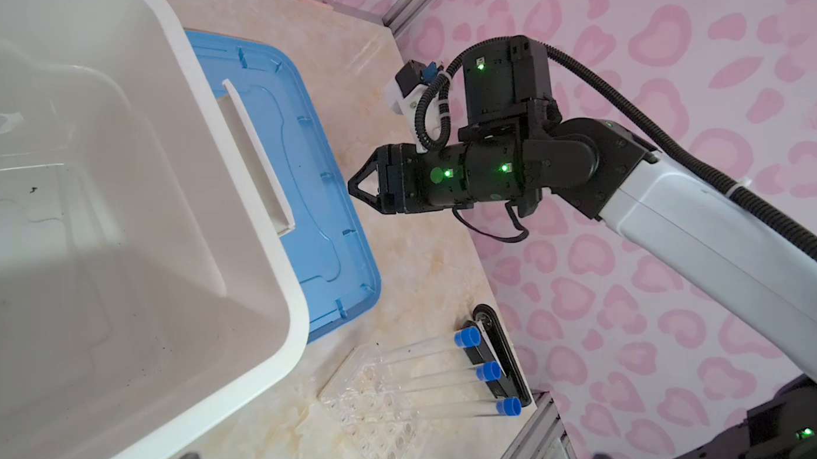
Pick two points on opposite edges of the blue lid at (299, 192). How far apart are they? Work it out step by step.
Actual span ~ 33.8 cm
Endpoints: (239, 40), (350, 320)
Span in pixels = sqrt((350 - 239)**2 + (320 - 40)**2) = 301 px
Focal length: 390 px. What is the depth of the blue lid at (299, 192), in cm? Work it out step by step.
Depth = focal length * actual span / span in pixels = 390 * 33.8 / 301 = 43.8 cm
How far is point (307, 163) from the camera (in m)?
0.493
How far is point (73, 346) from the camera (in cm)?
29.0
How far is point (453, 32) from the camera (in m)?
0.723
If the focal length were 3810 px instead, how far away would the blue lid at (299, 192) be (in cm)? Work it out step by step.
Depth = focal length * actual span / span in pixels = 3810 * 33.8 / 301 = 427.8 cm
